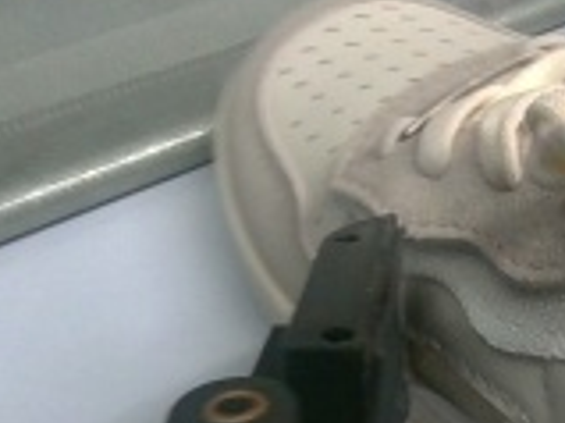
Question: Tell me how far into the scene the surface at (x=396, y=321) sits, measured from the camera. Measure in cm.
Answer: The depth is 9 cm.

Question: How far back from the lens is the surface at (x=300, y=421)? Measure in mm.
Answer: The camera is 75 mm from the surface at (x=300, y=421).

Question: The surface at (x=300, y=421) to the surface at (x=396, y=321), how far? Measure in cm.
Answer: Just about 2 cm.

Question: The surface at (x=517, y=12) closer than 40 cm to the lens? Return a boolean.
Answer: true

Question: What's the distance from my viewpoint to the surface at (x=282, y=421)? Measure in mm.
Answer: Around 68 mm.

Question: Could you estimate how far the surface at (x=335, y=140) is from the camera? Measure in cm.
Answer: About 13 cm from the camera.

